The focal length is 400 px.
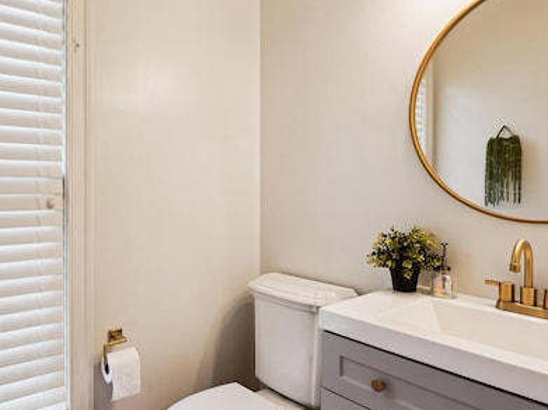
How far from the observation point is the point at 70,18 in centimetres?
130

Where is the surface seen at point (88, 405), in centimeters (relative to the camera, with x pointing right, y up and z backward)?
(-69, -74, -139)

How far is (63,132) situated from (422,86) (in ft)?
4.21

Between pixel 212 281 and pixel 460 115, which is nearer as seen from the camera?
pixel 460 115

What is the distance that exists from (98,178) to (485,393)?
4.31ft

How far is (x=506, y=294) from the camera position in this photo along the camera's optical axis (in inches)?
50.4

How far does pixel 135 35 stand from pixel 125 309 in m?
1.11

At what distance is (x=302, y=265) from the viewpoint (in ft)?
6.11

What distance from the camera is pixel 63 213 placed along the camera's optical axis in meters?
1.32

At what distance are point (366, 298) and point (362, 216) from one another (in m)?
0.39

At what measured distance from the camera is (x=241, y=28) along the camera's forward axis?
193 centimetres

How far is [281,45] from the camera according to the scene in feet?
6.28

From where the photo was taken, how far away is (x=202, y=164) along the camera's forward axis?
1.79 meters

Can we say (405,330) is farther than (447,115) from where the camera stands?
No

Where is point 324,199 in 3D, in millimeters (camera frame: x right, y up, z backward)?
(205, 27, -1772)

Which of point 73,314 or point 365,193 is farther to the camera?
point 365,193

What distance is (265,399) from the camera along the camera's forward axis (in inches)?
60.8

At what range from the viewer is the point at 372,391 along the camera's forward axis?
113 centimetres

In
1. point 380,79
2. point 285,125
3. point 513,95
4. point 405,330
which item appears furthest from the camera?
point 285,125

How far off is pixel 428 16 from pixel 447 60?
0.60ft

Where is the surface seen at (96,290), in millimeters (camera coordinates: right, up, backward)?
(-681, -326, -1427)

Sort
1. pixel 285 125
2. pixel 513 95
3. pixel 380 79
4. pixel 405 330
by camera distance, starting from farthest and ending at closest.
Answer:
pixel 285 125 > pixel 380 79 > pixel 513 95 > pixel 405 330

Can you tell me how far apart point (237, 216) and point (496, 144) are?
1.08 m
